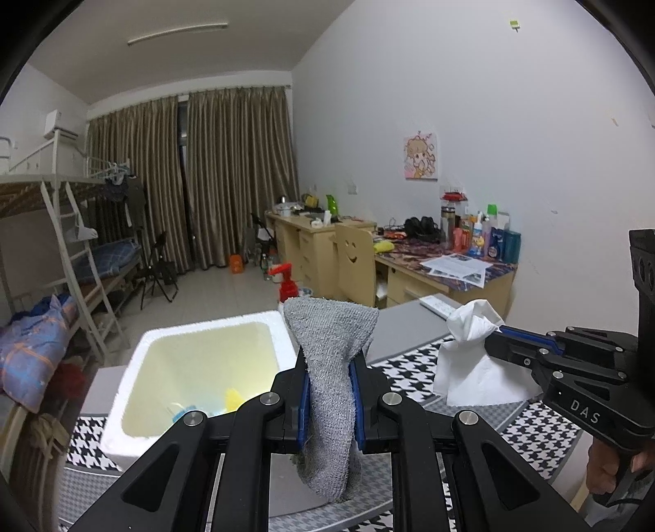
What is the distance between the camera and the point at (440, 83)?
Approximately 1.04 meters.
Could you estimate how far the point at (326, 222) is from the camera?
Depth: 1.91 meters.
What depth would a depth sensor at the camera report for the point at (459, 377)?
The point at (459, 377) sits about 0.15 meters away.
From where this photo was taken, how far away is the point at (218, 311)?
2.23 meters from the camera.
